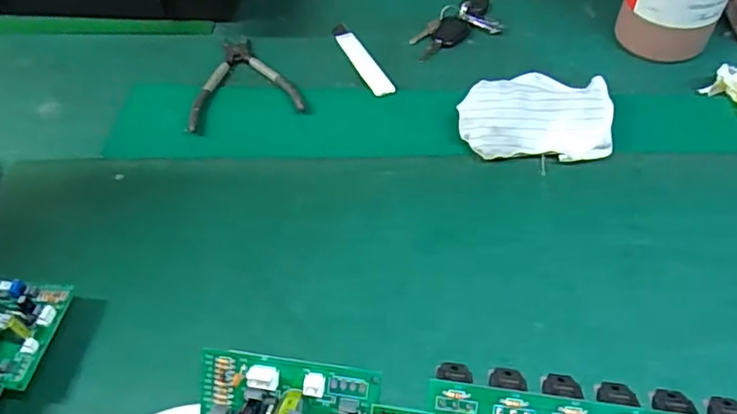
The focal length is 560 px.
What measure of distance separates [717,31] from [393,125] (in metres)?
0.362

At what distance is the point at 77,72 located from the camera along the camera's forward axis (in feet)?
1.949

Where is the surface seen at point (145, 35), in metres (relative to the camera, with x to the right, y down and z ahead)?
(-0.250, -0.193, 0.625)

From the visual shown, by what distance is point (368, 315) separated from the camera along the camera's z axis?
0.397 meters

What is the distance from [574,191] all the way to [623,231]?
0.051 metres

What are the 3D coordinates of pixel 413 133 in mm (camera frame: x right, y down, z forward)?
(40, -67, 505)

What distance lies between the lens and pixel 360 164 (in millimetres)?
489

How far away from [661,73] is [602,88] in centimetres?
11.0

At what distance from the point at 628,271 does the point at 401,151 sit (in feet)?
0.677

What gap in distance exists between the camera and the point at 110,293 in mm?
413

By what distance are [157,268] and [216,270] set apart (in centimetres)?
4.6

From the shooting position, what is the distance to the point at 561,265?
406mm

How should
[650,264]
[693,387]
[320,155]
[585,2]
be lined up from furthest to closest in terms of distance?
1. [585,2]
2. [320,155]
3. [650,264]
4. [693,387]

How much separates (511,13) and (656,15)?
0.149 meters

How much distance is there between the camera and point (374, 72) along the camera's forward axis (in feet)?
1.836

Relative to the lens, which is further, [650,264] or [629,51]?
[629,51]

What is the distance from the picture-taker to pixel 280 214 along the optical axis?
0.449m

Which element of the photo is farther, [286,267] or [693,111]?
[693,111]

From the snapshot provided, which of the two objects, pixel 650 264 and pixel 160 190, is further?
pixel 160 190

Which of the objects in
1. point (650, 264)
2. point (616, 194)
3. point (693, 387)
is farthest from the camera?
point (616, 194)

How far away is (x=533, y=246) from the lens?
414 millimetres

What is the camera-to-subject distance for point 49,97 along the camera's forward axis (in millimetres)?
569

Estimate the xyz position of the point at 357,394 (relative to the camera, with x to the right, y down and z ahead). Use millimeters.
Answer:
(-4, 77, 229)
